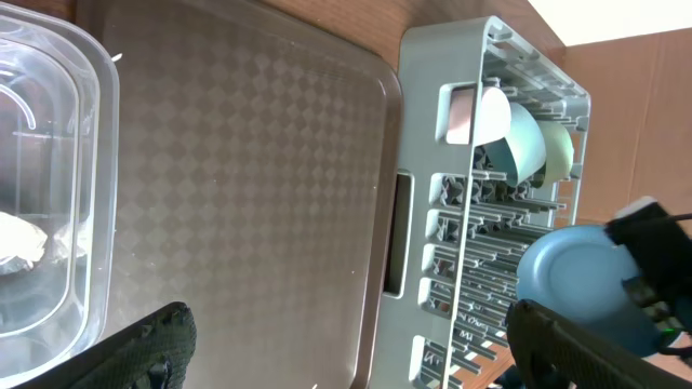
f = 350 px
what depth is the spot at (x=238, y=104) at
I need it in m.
It's roughly 0.281 meters from the lens.
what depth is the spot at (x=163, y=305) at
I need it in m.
It's roughly 0.259 meters from the lens.
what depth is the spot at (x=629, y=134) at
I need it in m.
It's roughly 0.748 meters from the lens.
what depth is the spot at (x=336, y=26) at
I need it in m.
It's roughly 0.340 meters from the lens.
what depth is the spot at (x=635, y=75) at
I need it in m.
It's roughly 0.747 meters from the lens.
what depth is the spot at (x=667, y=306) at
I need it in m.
It's roughly 0.360 meters from the lens.
